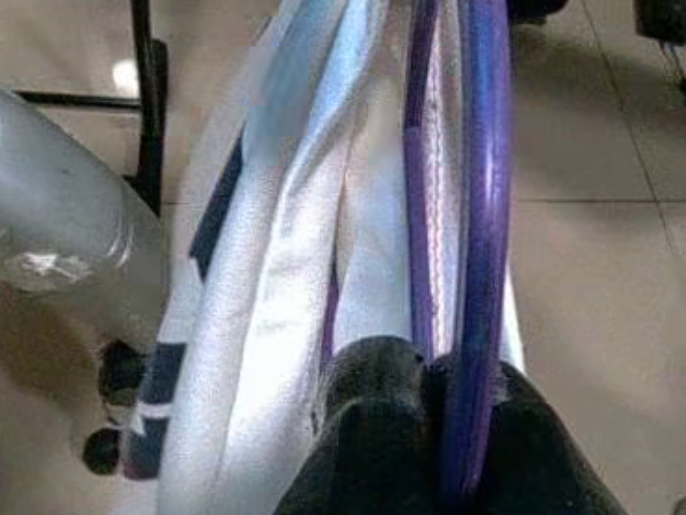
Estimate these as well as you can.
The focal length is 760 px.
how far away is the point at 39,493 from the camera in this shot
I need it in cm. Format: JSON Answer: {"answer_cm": 86.8}
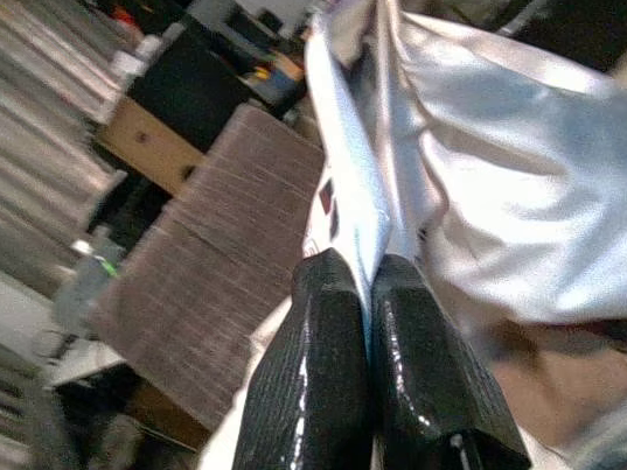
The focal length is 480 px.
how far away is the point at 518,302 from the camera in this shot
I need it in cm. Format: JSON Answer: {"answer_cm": 22.0}
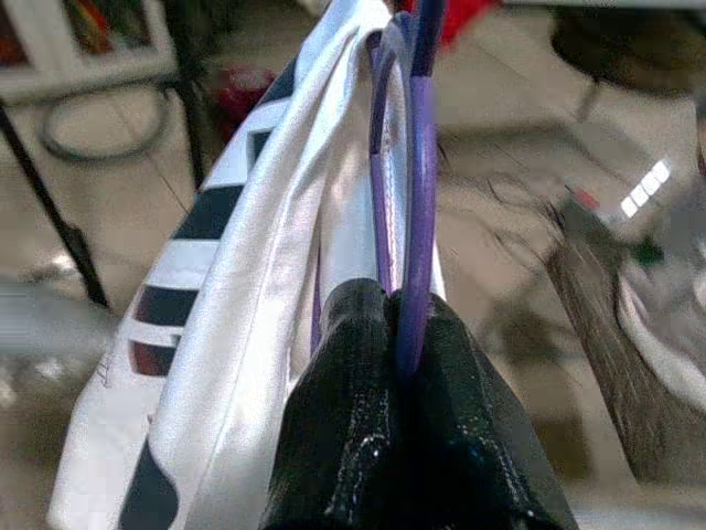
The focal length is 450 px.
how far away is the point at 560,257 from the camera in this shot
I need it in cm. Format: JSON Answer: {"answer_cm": 76.3}
